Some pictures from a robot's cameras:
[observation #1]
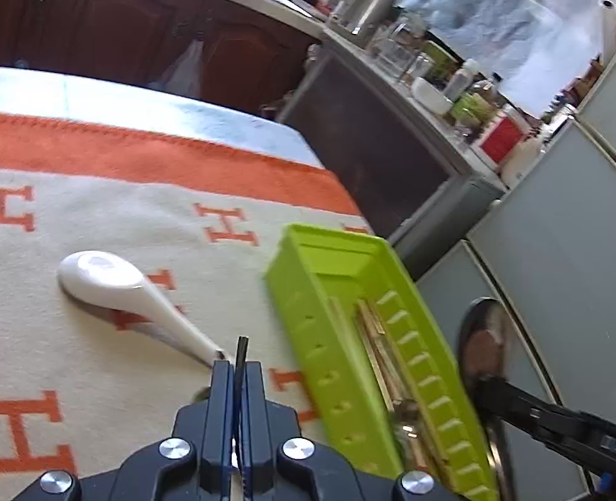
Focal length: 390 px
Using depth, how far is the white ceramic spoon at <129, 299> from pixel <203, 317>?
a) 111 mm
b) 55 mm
b)
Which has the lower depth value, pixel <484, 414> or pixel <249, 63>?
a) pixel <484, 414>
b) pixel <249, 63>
a)
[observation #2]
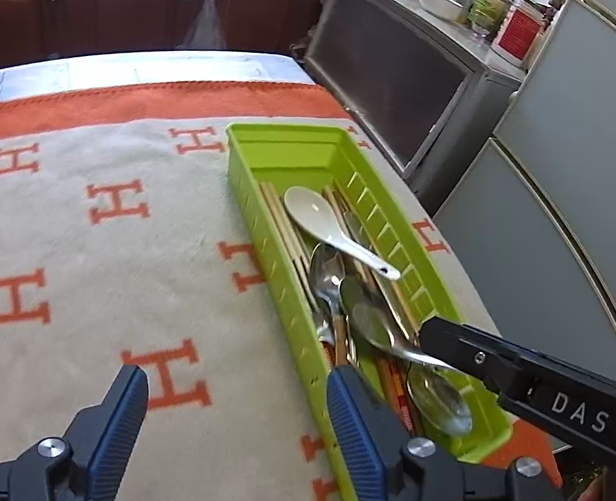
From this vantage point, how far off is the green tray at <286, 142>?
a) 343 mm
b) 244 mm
a)
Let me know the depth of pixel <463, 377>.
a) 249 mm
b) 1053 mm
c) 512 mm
a)
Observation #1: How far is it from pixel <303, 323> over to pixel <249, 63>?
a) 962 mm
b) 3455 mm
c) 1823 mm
a)
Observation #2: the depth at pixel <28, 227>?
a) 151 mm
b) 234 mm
b)
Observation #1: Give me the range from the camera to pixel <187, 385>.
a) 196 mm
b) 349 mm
a)
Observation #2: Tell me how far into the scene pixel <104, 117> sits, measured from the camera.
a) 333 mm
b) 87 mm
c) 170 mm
a)
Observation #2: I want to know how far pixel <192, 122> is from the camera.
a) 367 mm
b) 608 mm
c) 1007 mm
a)
